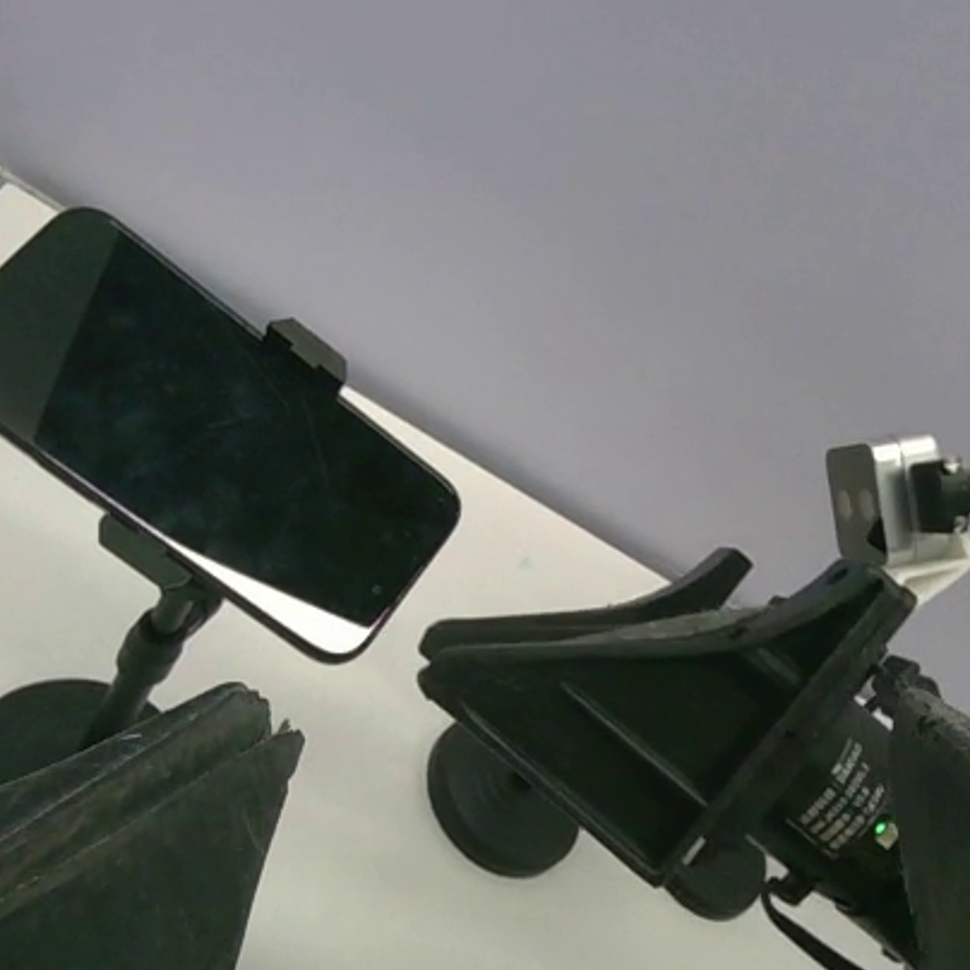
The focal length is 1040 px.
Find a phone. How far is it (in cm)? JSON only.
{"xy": [169, 406], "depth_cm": 29.3}
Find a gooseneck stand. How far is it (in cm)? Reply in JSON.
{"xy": [49, 719], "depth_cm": 50.5}
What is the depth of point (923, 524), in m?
0.32
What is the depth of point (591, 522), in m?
0.92
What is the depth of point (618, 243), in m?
0.73
